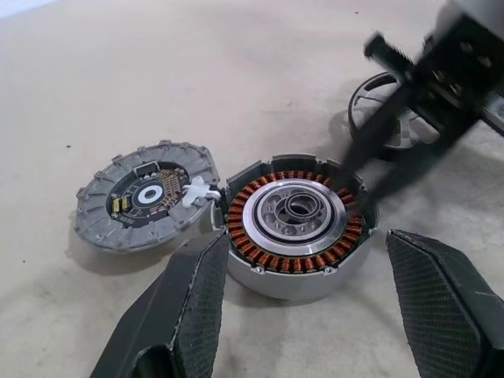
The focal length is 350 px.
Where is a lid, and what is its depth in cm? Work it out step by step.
Location: (153, 190)
Edges: (75, 223), (217, 171)
Apparent span = sqrt((217 - 75)^2 + (223 - 171)^2) = 151 px
Physical span ≈ 8.8 cm
Distance from the camera = focal length * physical span / apparent span = 350 * 8.8 / 151 = 20.4 cm
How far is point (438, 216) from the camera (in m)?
0.224
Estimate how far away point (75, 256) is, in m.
0.212
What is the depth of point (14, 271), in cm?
20.6
